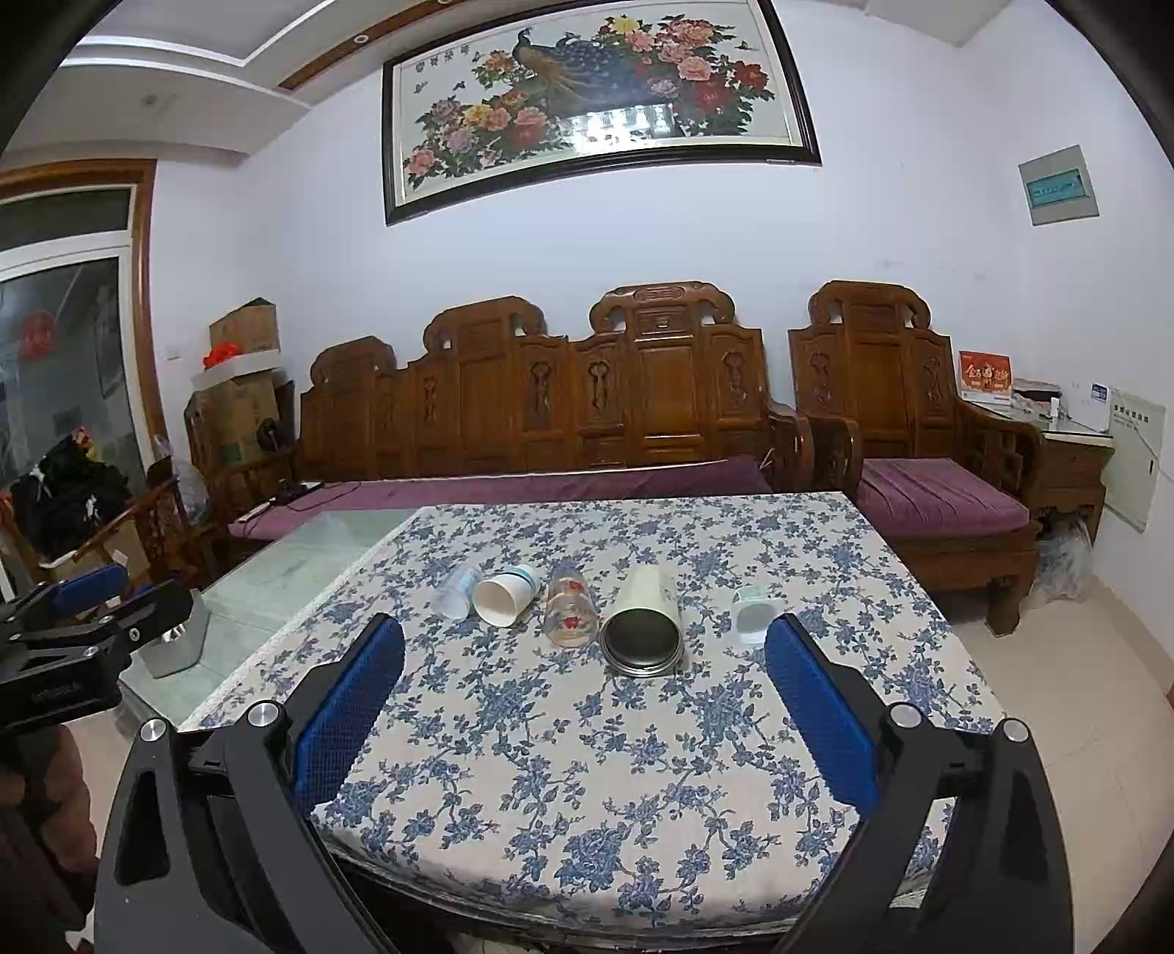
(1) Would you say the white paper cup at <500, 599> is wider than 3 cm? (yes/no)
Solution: yes
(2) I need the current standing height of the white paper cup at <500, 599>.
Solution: 6.3 cm
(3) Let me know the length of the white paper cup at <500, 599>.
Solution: 9.7 cm
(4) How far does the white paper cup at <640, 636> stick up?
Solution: 9.1 cm
